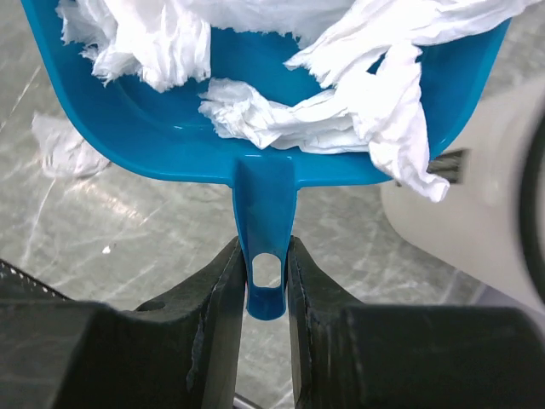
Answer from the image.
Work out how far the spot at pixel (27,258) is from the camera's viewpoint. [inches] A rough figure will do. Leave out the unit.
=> 15
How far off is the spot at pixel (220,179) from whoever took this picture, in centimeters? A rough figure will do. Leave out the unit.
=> 10
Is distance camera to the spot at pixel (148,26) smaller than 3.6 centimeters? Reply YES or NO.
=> NO.
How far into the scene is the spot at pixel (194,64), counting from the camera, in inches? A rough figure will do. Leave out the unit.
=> 3
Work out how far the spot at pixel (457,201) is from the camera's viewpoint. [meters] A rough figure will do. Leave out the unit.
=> 0.24
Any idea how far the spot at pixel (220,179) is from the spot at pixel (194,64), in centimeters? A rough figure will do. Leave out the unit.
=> 3
